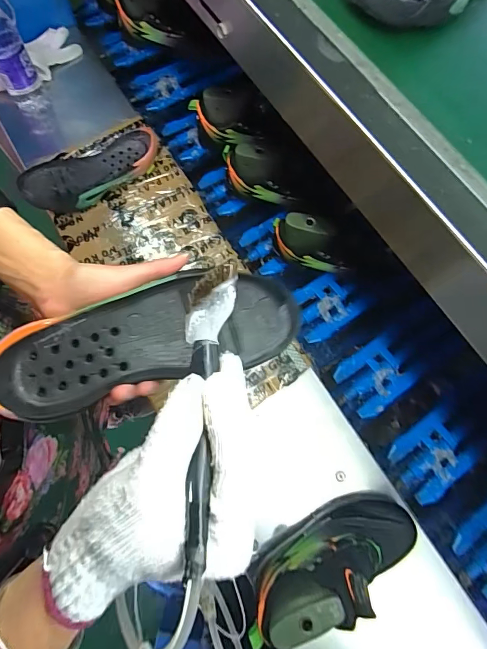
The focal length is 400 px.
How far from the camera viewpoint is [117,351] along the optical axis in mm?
333

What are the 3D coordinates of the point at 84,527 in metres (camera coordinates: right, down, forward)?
(-0.088, 0.106, 0.236)

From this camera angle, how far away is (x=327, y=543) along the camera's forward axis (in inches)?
22.59

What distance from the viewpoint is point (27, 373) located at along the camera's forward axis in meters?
0.32

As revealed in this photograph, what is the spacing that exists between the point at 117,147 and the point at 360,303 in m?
0.52

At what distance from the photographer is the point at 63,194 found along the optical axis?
2.124ft

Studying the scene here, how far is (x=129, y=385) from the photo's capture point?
323 millimetres

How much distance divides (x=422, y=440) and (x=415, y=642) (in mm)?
726

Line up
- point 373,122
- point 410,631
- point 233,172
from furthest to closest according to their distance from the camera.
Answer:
1. point 410,631
2. point 233,172
3. point 373,122

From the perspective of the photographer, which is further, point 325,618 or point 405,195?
point 405,195

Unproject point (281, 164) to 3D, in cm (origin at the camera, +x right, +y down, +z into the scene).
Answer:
(6.2, -27.0, 62.7)

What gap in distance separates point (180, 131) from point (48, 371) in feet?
1.97

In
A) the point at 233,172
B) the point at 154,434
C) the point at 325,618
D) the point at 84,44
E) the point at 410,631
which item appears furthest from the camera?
the point at 410,631

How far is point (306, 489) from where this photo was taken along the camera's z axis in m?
0.65

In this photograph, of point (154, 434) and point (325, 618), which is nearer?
point (154, 434)

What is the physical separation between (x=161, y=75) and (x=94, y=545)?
84.4 centimetres

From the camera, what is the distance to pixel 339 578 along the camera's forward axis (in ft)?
1.74

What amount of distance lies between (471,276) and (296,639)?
556mm

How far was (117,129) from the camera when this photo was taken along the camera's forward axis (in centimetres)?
69.1

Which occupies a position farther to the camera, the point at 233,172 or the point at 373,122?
the point at 233,172

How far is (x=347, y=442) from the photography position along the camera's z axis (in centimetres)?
65.4

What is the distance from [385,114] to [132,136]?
1.648 feet

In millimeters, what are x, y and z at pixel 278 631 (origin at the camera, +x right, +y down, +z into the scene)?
(33, 315, 497)
